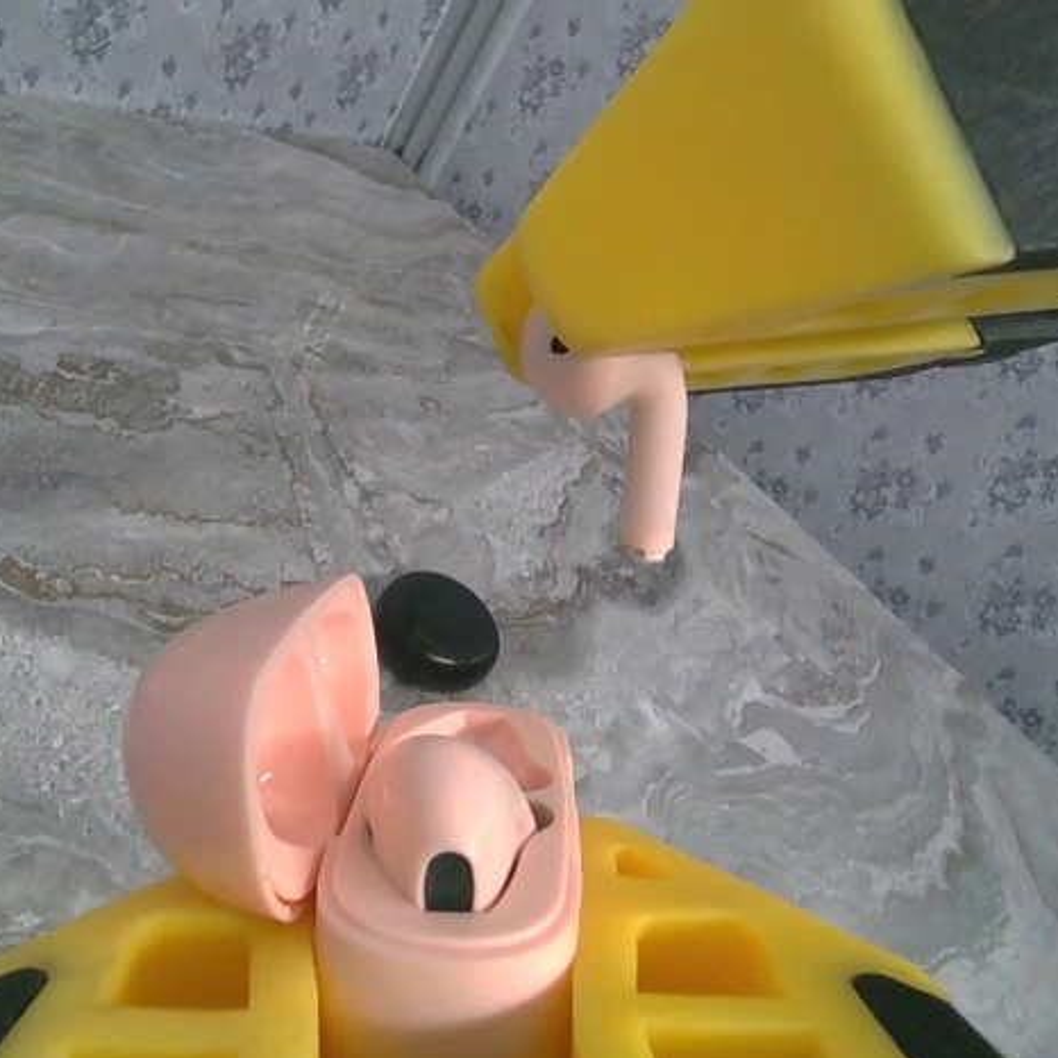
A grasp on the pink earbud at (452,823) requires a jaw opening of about 1.2 cm.
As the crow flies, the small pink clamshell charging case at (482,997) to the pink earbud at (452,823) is 1.2 cm.
